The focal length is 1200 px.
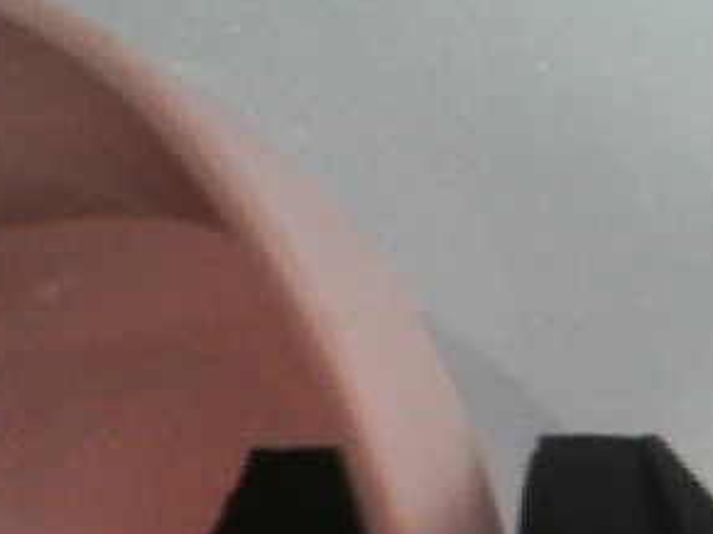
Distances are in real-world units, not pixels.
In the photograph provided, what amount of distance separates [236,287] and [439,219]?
36mm

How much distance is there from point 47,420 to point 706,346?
0.289ft

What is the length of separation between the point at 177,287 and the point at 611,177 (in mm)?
62

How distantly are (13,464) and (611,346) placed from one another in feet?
0.264

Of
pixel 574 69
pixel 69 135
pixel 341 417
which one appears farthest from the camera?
pixel 574 69

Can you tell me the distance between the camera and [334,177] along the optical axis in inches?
6.76

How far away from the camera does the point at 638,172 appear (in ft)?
0.543

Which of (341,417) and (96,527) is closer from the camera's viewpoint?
(341,417)

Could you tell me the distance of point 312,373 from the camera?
0.434ft

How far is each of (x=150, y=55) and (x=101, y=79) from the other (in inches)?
0.82

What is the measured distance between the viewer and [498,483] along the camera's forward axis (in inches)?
6.71

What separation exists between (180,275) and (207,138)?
0.058 feet

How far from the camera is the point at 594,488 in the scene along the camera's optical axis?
102mm

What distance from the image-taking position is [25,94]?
0.442 ft

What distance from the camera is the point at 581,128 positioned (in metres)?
0.166

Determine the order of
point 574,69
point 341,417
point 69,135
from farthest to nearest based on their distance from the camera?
point 574,69 > point 69,135 > point 341,417

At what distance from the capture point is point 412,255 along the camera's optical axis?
0.560 ft

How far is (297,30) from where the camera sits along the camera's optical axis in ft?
0.562

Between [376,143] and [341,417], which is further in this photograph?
[376,143]

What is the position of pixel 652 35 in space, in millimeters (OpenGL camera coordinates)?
(41, 32, -164)

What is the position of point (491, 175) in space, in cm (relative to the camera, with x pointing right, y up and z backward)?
(1.9, 1.3, -16.9)

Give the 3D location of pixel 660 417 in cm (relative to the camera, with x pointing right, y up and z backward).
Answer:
(4.2, -2.1, -16.7)
